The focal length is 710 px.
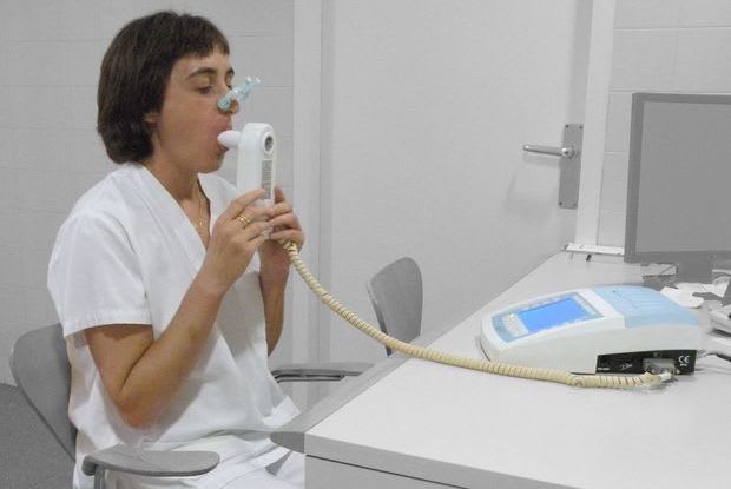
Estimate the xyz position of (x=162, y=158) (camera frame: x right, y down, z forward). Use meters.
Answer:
(-0.38, -0.16, 1.33)

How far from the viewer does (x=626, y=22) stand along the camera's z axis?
2.03 m

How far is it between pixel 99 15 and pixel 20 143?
70 centimetres

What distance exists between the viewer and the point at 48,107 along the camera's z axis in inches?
118

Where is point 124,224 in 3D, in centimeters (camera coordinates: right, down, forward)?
(-41, -3, 121)

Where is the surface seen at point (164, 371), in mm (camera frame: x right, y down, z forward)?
(-328, 208, 1160)

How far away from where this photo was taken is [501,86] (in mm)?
2334

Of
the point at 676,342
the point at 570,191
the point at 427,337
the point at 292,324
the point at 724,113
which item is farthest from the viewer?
the point at 292,324

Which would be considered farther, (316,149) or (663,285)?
(316,149)

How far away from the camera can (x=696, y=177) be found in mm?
1532

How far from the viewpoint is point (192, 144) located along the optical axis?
1.29m

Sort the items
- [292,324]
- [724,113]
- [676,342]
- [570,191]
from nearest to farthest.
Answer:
[676,342], [724,113], [570,191], [292,324]

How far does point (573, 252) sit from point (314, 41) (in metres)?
1.20

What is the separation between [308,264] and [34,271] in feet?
4.34

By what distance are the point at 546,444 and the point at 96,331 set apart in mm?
741

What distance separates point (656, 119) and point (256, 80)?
842mm

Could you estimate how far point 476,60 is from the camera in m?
2.36

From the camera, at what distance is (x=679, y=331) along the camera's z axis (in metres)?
1.05

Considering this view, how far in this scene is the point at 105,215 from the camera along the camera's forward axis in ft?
3.93

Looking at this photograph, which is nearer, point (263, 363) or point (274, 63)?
point (263, 363)

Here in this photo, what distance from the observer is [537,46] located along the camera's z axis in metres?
2.26

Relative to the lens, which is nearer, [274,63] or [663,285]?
[663,285]

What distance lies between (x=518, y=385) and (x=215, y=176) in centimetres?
86
